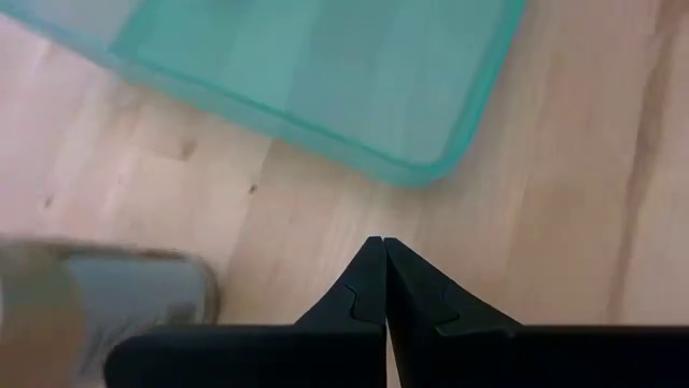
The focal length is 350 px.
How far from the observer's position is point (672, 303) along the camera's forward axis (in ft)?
0.52

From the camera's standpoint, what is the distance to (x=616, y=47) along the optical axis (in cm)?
18.9

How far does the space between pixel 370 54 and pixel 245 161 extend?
0.10m

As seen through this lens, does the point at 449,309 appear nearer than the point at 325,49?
Yes

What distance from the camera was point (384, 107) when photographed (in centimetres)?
20.0

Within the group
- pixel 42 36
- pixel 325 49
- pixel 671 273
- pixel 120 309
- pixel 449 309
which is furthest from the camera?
pixel 42 36

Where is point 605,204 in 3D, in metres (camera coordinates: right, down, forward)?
(0.129, 0.003, 0.173)

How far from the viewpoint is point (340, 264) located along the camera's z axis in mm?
185

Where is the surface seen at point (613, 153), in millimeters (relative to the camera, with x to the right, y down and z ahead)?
(137, -22, 177)

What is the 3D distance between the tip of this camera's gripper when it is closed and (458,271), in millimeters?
83

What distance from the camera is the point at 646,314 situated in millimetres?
160

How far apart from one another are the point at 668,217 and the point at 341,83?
181mm

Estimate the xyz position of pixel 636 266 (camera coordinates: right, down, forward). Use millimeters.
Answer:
(138, 33, 165)

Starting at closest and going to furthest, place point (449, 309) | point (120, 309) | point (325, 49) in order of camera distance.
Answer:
point (449, 309) < point (120, 309) < point (325, 49)

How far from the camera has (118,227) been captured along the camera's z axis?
209 millimetres

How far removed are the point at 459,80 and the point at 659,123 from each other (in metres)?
0.10

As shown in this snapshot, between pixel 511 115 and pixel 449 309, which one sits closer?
pixel 449 309

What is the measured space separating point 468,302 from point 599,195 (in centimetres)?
15.1

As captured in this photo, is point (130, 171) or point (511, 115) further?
point (130, 171)

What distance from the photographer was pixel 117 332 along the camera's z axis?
0.12 metres

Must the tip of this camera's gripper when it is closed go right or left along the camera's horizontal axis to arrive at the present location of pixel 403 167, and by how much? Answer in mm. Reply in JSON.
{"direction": "right", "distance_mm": 21}

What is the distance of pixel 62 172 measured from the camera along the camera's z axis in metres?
0.22

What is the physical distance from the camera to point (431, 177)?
0.619 ft

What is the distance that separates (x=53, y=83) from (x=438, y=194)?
0.27 metres

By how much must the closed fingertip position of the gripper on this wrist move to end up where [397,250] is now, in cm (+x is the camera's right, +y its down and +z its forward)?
(0.4, -0.5, -1.5)

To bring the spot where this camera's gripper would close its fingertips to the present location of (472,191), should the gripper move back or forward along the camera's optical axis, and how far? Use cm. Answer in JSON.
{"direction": "forward", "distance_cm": 7.4}
